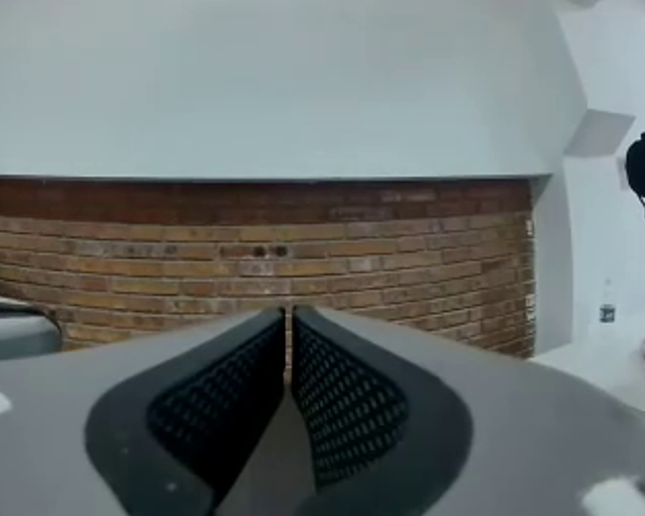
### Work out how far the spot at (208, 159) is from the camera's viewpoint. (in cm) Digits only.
81.7

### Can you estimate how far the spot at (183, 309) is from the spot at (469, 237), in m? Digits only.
1.060

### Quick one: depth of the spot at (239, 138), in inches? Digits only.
32.5

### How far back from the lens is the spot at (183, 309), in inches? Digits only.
39.1

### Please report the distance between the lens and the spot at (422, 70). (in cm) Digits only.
91.9

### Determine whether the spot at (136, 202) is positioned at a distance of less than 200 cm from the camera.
yes

